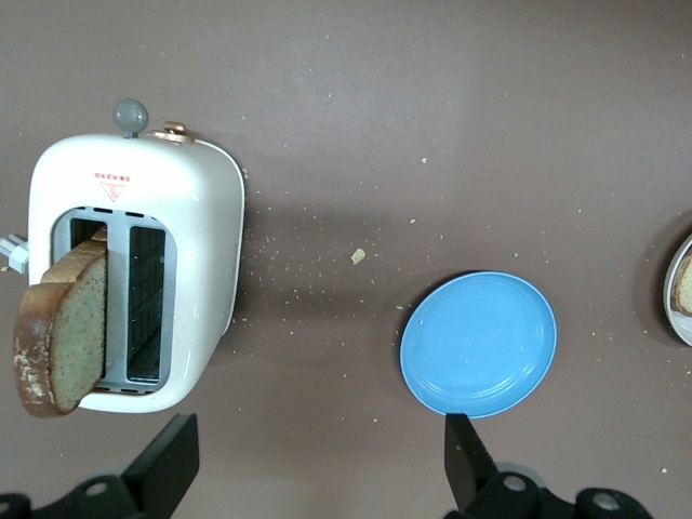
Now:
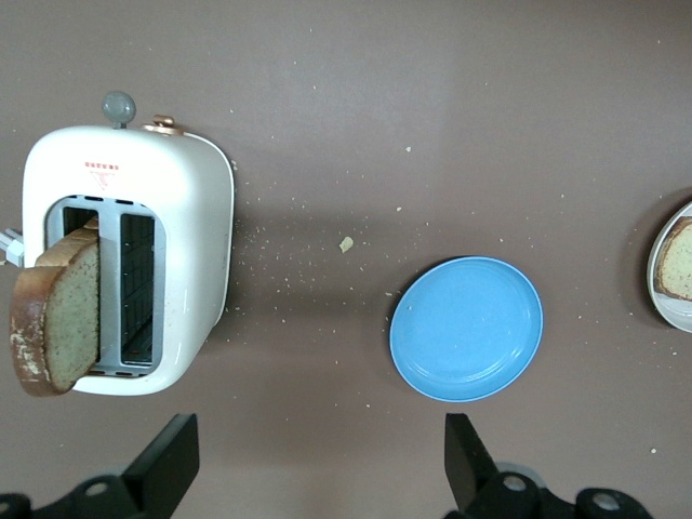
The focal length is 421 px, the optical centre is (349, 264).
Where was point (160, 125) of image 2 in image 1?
[171, 133]
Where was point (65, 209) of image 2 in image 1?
[72, 220]
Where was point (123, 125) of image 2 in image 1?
[135, 135]
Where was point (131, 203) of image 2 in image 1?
[141, 216]
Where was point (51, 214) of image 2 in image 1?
[58, 226]
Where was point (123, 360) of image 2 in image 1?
[129, 376]
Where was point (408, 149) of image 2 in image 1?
[423, 161]
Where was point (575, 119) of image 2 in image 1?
[595, 133]
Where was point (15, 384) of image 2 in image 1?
[15, 392]
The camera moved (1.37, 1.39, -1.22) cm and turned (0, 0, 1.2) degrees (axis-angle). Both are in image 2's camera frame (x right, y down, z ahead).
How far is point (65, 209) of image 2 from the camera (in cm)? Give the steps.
Match in image 1: (72, 220)
Lens distortion: small
Corrected for the turn = (72, 220) rotated by (0, 0, -1.2) degrees = (71, 226)
Disparity in y = 226 − 209 = 17 px
Pixels from centre = 226 − 264 = -38 px
Depth = (focal length × move down − pixels from centre × move ahead) / disparity = (421 × 1.39 − (-38) × (-1.22)) / 17 = (585.19 − 46.36) / 17 = 538.83 / 17 = 31.7 cm
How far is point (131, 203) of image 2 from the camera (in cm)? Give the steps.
Match in image 1: (141, 216)
Lens distortion: small
Corrected for the turn = (141, 216) rotated by (0, 0, -1.2) degrees = (140, 220)
Disparity in y = 220 − 203 = 17 px
Pixels from centre = 220 − 264 = -44 px
Depth = (focal length × move down − pixels from centre × move ahead) / disparity = (421 × 1.39 − (-44) × (-1.22)) / 17 = (585.19 − 53.68) / 17 = 531.51 / 17 = 31.3 cm
